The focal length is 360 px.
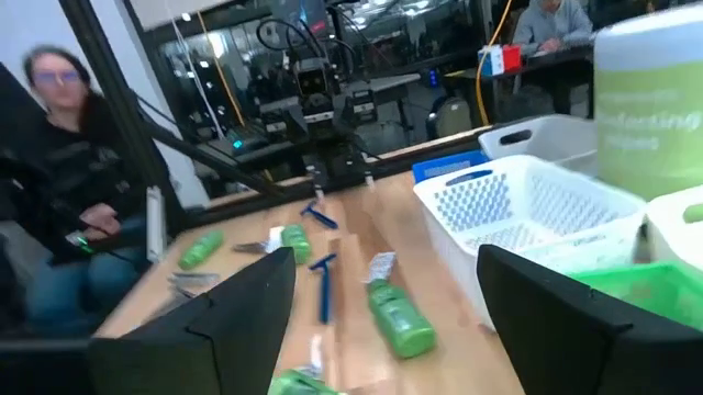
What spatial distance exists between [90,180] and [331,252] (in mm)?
774

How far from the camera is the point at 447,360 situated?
0.29 m

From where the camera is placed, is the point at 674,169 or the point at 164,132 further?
the point at 164,132

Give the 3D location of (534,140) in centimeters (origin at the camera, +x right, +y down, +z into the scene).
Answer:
(29.2, -9.4, 59.3)

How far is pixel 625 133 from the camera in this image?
0.31 m

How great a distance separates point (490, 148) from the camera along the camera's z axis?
0.58m

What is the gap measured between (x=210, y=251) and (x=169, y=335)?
0.60 meters

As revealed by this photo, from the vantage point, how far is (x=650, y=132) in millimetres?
295

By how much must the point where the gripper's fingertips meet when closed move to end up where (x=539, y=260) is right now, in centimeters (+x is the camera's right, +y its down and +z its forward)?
(12.3, 2.8, 15.3)

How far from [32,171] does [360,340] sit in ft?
2.67

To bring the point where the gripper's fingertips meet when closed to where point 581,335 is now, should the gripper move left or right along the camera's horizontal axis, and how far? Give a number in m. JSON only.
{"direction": "right", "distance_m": 0.030}

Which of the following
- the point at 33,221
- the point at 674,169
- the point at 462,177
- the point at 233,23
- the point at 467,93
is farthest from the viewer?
the point at 467,93

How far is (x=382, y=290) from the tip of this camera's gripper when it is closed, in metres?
0.26

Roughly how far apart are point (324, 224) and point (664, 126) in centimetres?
45.4

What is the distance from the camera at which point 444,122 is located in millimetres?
2981

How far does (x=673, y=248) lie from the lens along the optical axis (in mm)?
235

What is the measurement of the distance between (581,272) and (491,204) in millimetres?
181

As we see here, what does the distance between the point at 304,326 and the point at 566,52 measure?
2.67m

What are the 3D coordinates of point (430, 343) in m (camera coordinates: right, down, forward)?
(0.060, 0.124, 0.301)

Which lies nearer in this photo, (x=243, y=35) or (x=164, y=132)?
(x=164, y=132)

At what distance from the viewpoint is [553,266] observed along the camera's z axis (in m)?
0.26

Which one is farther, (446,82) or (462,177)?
(446,82)

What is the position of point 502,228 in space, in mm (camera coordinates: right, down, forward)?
(176, 39, 437)

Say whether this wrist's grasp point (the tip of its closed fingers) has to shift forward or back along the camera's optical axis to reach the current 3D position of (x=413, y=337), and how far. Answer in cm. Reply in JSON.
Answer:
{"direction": "forward", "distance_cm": 18.6}

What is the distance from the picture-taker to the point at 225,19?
2594 millimetres

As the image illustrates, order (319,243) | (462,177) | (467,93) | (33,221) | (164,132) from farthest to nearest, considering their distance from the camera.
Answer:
1. (467,93)
2. (33,221)
3. (164,132)
4. (319,243)
5. (462,177)

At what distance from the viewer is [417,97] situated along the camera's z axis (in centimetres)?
300.4
